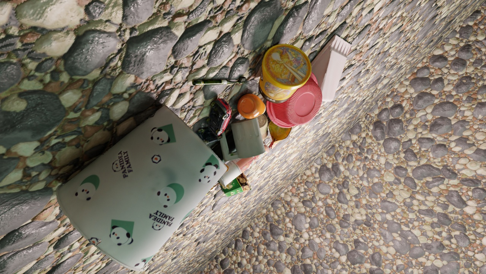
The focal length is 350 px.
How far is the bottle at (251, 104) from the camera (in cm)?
98.0
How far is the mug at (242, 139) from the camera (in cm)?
99.8
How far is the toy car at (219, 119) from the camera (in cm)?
87.8
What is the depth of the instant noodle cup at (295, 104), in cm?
103.6
